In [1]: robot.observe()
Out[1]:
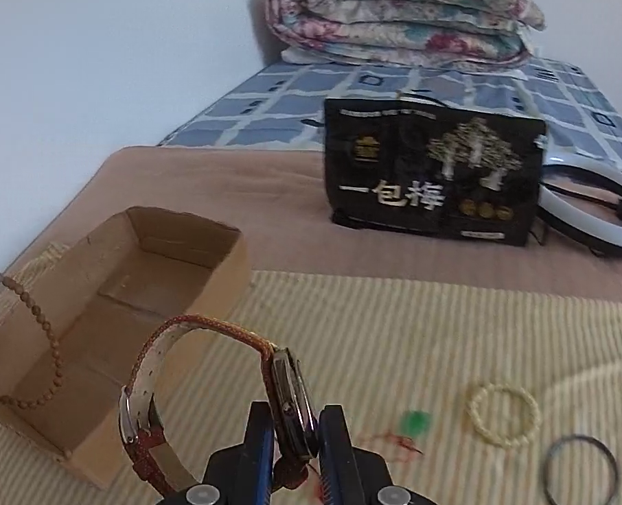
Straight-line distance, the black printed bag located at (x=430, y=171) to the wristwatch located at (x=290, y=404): 0.37 m.
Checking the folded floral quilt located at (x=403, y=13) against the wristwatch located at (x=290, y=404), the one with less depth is the wristwatch.
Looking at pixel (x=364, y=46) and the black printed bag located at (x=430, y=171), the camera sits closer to the black printed bag located at (x=430, y=171).
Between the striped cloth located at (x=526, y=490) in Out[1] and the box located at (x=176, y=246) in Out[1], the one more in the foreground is the striped cloth.
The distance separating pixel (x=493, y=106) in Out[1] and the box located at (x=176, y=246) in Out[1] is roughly 0.74 m.
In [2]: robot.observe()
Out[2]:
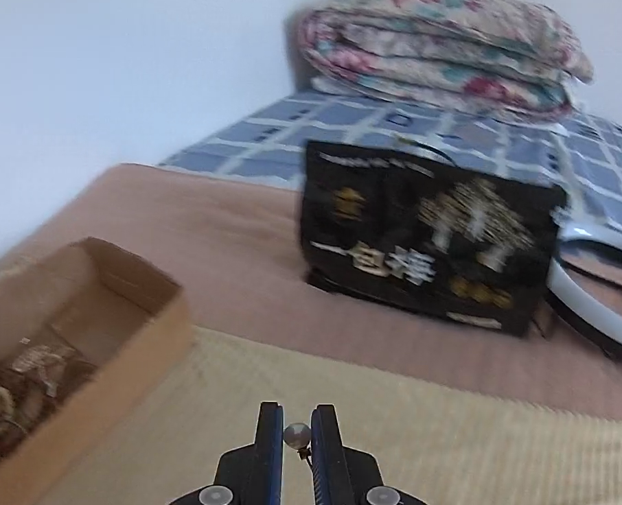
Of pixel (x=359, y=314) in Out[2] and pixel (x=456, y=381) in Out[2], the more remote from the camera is pixel (x=359, y=314) in Out[2].
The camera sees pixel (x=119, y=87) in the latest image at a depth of 0.64 m.
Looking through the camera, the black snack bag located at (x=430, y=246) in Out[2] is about 0.36 m away.
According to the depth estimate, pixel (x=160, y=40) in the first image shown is 0.75 m from the camera.
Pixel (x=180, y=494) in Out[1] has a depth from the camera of 0.07 m.
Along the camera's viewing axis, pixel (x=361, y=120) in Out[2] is 0.91 m out.
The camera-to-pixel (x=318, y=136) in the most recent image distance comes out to 0.83 m.
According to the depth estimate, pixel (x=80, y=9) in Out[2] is 0.51 m from the camera.
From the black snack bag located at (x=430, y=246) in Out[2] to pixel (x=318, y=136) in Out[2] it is 0.53 m.
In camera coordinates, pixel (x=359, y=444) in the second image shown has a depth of 0.28 m.
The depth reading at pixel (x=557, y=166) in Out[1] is 0.56 m.
